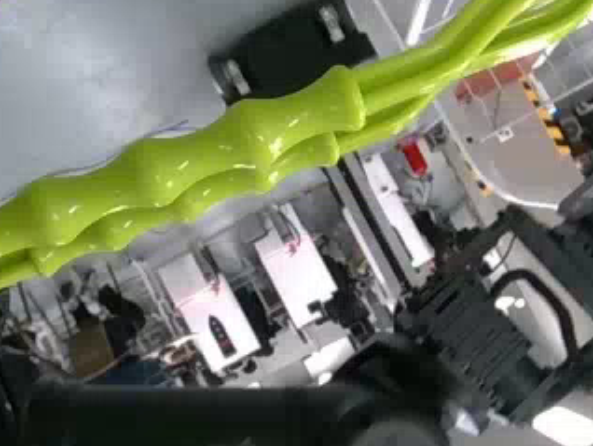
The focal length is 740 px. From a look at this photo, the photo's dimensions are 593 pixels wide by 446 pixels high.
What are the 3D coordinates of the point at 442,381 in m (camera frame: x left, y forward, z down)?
(-0.082, 0.411, 0.089)

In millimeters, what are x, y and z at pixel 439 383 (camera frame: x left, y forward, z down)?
(-80, 411, 91)

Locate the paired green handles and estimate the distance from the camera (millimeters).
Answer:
(200, 157), 147 millimeters

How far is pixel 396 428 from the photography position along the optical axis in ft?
1.240

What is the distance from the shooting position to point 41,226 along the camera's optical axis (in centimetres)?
14.6

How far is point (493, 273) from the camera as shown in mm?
425

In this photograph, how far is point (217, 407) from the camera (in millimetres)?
387

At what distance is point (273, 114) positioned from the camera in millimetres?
148

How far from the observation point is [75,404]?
0.379 metres

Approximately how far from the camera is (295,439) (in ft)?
1.246

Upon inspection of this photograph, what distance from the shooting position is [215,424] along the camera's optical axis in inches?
14.98

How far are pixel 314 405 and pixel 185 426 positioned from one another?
0.070 metres
